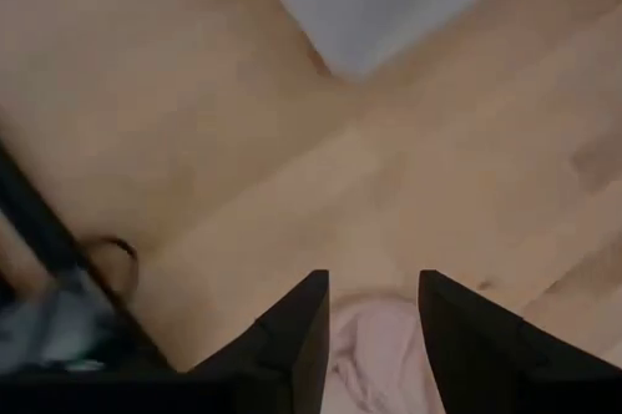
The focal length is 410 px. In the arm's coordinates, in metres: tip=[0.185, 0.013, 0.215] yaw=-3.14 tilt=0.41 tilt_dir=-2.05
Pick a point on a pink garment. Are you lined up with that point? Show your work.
Pink garment: at (374, 358)
Spot straight below the gripper: (299, 245)
Offset right in the image ≈ 0.063 m
Offset up in the image ≈ -0.096 m
Image right, in the arm's axes = (cos(yaw), sin(yaw)) = (cos(-3.14), sin(-3.14)) = (-1.000, -0.002)
Image up, in the arm's axes = (-sin(yaw), cos(yaw)) = (0.002, -1.000)
Move = offset right × image right + offset up × image up = 0.063 × (-1.000, -0.002) + (-0.096) × (0.002, -1.000) = (-0.063, 0.096) m
Goal = tip + move = (0.185, 0.013) + (-0.063, 0.096) = (0.122, 0.109) m
Distance to move = √((-0.063)² + 0.096²) = 0.115 m
Lined up (within 0.02 m)? 0.115 ≥ 0.02, so no
